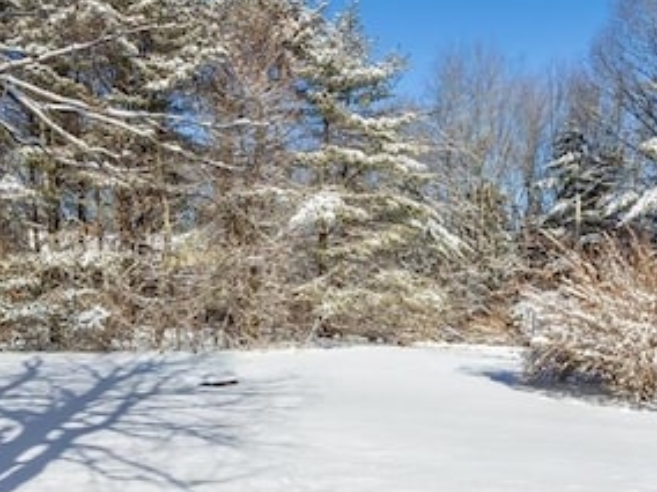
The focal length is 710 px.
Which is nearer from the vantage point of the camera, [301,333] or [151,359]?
[151,359]

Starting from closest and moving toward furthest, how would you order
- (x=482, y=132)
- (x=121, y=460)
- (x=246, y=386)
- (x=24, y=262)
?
(x=121, y=460) < (x=246, y=386) < (x=24, y=262) < (x=482, y=132)

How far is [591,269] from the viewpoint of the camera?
810cm

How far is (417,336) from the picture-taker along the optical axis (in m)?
17.3

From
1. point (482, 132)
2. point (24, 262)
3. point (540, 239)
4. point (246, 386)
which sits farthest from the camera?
point (482, 132)

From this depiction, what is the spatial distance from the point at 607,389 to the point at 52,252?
11.9 meters

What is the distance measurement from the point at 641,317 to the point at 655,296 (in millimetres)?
268

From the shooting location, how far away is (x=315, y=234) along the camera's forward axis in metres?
16.9

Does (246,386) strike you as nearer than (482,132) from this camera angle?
Yes

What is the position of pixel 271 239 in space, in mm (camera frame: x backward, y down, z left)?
(-15433, -90, 1202)

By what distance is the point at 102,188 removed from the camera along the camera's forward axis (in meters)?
16.2

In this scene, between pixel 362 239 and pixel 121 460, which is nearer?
pixel 121 460

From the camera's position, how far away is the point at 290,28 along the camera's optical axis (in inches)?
691

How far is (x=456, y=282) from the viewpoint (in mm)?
19501

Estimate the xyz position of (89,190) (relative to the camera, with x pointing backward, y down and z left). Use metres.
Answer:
(-16.59, -1.18, 5.42)

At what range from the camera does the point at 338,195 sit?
52.0ft

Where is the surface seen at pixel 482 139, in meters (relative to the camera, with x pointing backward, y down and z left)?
(-21.78, -3.15, -4.71)

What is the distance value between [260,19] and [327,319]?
689 centimetres

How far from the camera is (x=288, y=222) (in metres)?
15.6

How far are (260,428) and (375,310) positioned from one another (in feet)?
36.7

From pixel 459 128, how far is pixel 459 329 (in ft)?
21.9

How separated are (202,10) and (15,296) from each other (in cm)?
803

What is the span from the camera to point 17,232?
17.3 meters
